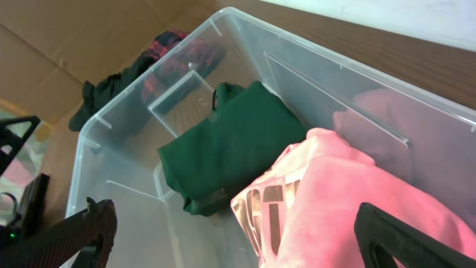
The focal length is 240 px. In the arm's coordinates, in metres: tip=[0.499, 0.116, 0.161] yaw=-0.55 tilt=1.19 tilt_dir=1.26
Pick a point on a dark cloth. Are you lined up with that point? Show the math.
Dark cloth: at (227, 150)
Going straight down, the gripper lands: below the image
Offset right in the image ≈ -0.078 m
Offset up in the image ≈ 0.131 m
Image right, in the arm's axes = (cos(yaw), sin(yaw)) = (cos(-0.55), sin(-0.55)) = (0.853, -0.523)
Image up, in the arm's axes = (-sin(yaw), cos(yaw)) = (0.523, 0.853)
Move = offset right × image right + offset up × image up = -0.078 × (0.853, -0.523) + 0.131 × (0.523, 0.853) = (0.002, 0.153) m
Goal = tip + move = (0.499, 0.116) + (0.002, 0.153) = (0.501, 0.269) m
Length of the move = √(0.002² + 0.153²) = 0.153 m
Lined up (within 0.02 m)? 0.153 ≥ 0.02, so no
